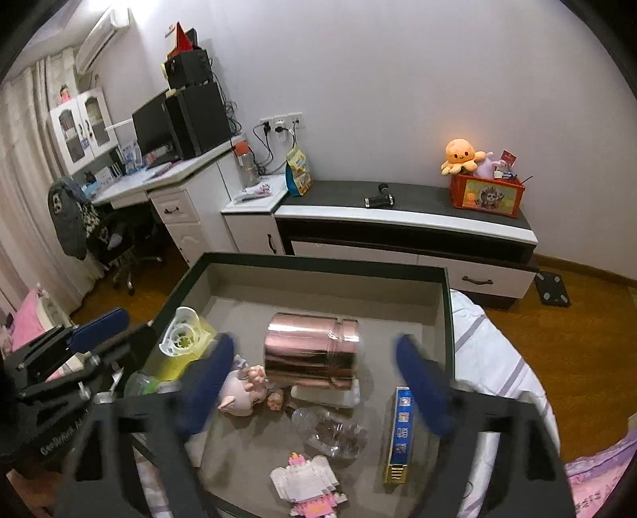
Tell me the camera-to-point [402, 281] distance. 22.4cm
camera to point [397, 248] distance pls 93.3cm
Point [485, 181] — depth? 75.4cm
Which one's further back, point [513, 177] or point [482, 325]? Point [513, 177]
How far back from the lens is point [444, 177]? 100.8cm
